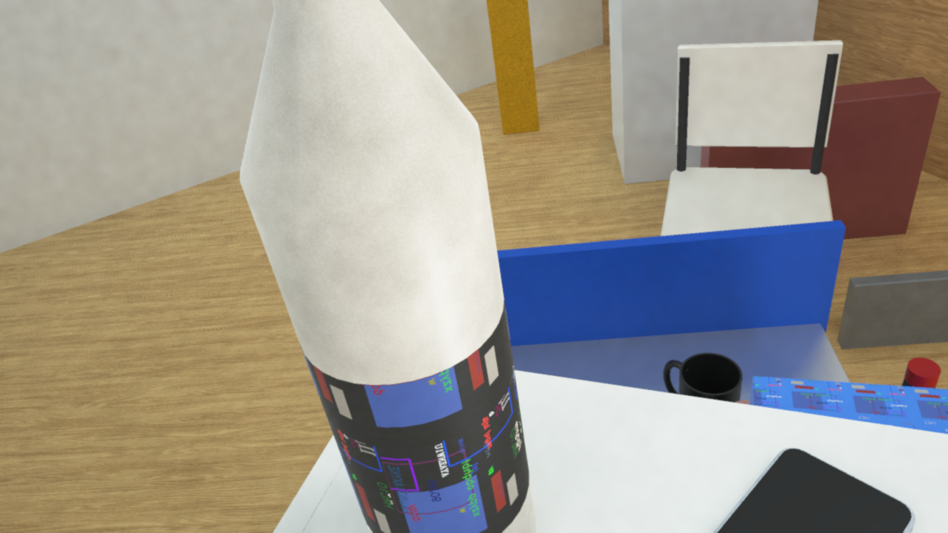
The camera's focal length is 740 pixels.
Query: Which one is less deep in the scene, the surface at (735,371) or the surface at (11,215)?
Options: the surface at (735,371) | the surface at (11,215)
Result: the surface at (735,371)
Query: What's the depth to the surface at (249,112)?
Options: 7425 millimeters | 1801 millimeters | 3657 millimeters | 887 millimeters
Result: 3657 millimeters
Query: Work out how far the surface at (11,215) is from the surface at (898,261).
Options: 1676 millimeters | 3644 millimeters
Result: 3644 millimeters
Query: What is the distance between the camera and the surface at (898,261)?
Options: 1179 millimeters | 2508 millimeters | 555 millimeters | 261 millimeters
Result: 2508 millimeters
